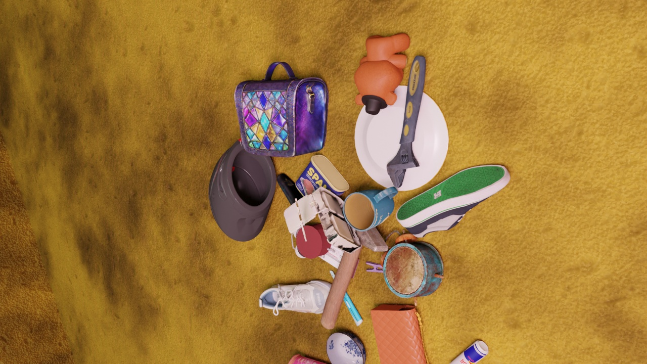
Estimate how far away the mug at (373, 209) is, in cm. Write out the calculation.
Opposite edges: (342, 209), (393, 209)
Actual size parallel to the image plane ≈ 11.1 cm
Size in pixels = 393 - 342 = 51 px
Focal length ≈ 460 px
Depth = focal length * actual size / size in pixels = 460 * 11.1 / 51 = 100.1 cm
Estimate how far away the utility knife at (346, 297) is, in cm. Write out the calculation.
Opposite edges: (331, 270), (360, 324)
Actual size parallel to the image plane ≈ 15.4 cm
Size in pixels = sqrt((360 - 331)^2 + (324 - 270)^2) = 61 px
Depth = focal length * actual size / size in pixels = 460 * 15.4 / 61 = 116.1 cm
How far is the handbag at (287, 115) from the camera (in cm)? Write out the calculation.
Opposite edges: (280, 61), (280, 157)
Actual size parallel to the image plane ≈ 23.3 cm
Size in pixels = 157 - 61 = 96 px
Depth = focal length * actual size / size in pixels = 460 * 23.3 / 96 = 111.6 cm
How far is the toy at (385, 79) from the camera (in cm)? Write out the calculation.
Opposite edges: (395, 34), (371, 114)
Actual size parallel to the image plane ≈ 17.4 cm
Size in pixels = sqrt((395 - 371)^2 + (114 - 34)^2) = 84 px
Depth = focal length * actual size / size in pixels = 460 * 17.4 / 84 = 95.3 cm
